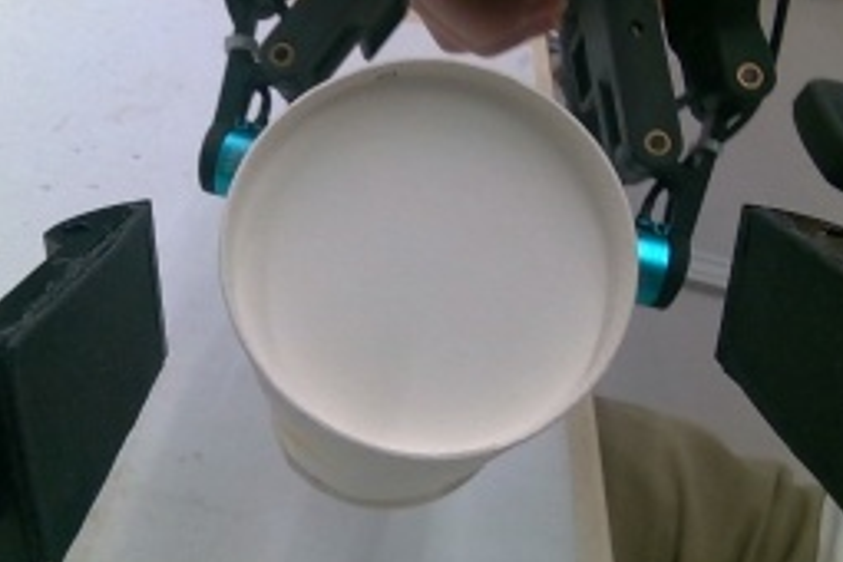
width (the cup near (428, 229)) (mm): 56
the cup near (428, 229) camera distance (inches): 4
